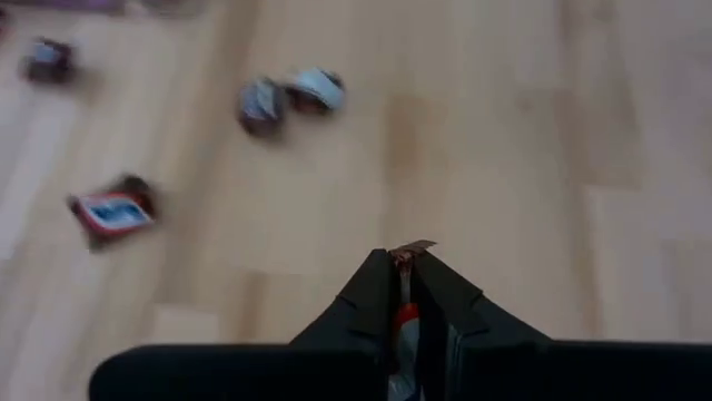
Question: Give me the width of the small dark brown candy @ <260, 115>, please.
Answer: 30 millimetres.

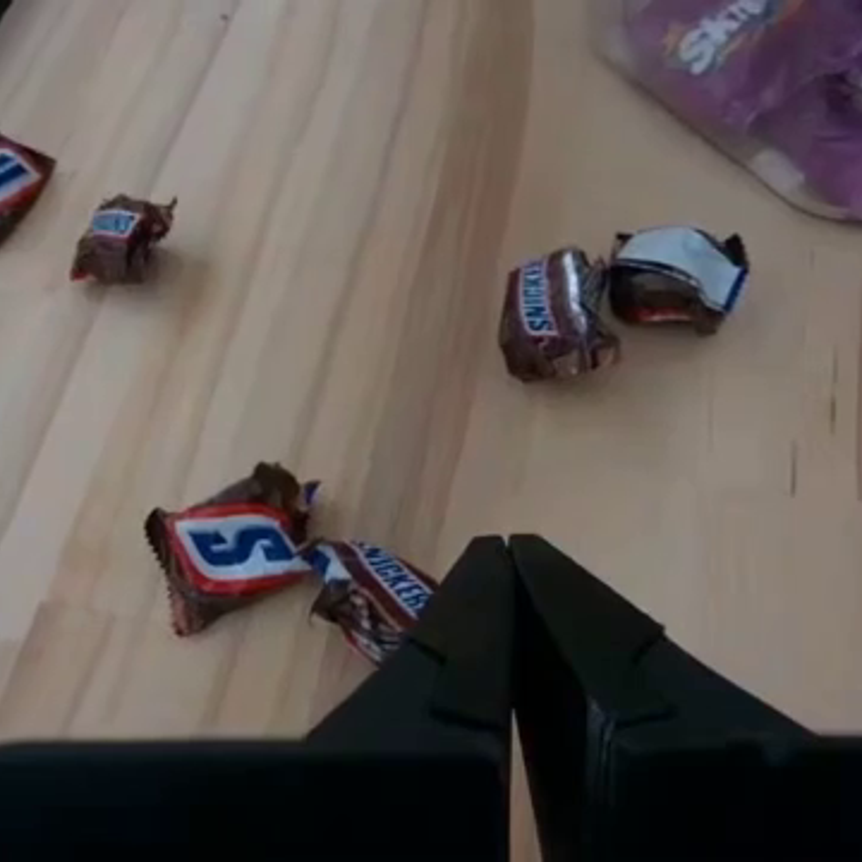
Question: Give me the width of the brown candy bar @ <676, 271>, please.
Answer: 27 millimetres.

